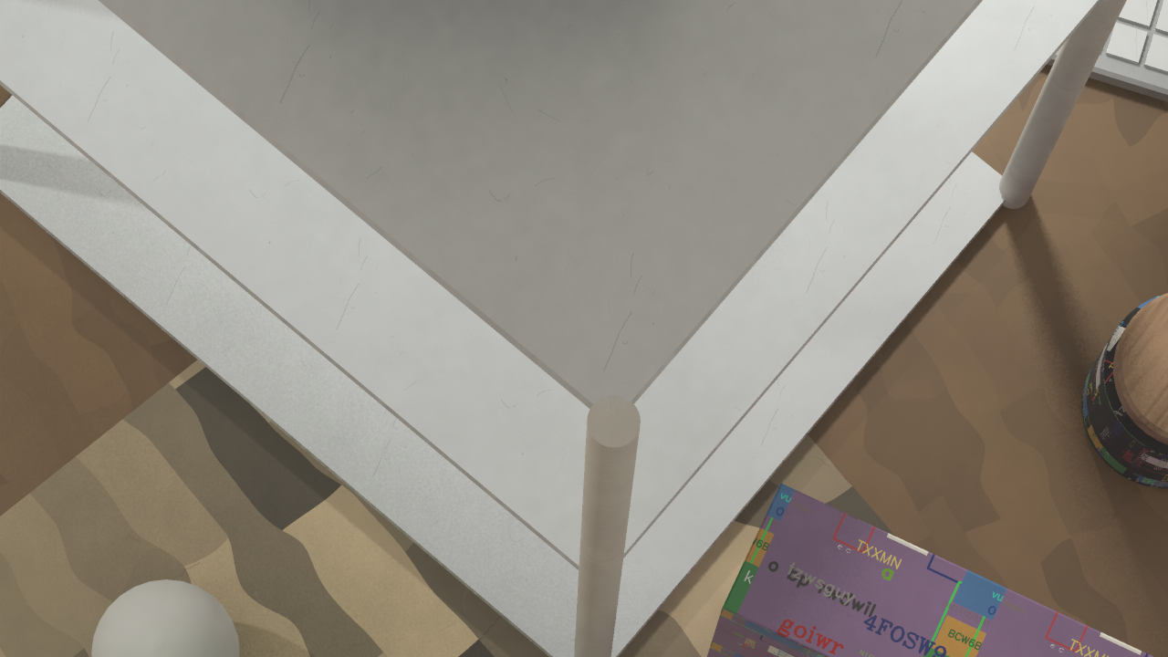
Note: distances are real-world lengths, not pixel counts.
Give me the direct distance from the spot at (1117, 652) to the spot at (630, 448). Round it. Answer: Around 0.4 m.
Looking at this photo, what's the depth of the spot at (474, 485)? Round it. Answer: Around 1.7 m.
The spot at (1117, 652) is how far from the camera? Round it. Answer: Around 1.4 m.
How much distance separates the camera from the spot at (630, 448)? Round it. Answer: Around 1.1 m.
depth of the spot at (868, 15)
Round it. Answer: Around 1.1 m.
Which has the lower depth value, the spot at (1141, 285) or the spot at (922, 640)? Answer: The spot at (922, 640).
distance from camera to the spot at (720, 511)? Round it. Answer: Around 1.7 m.
How far off is the spot at (720, 511) from the spot at (922, 640)? Round it. Answer: Around 0.3 m.
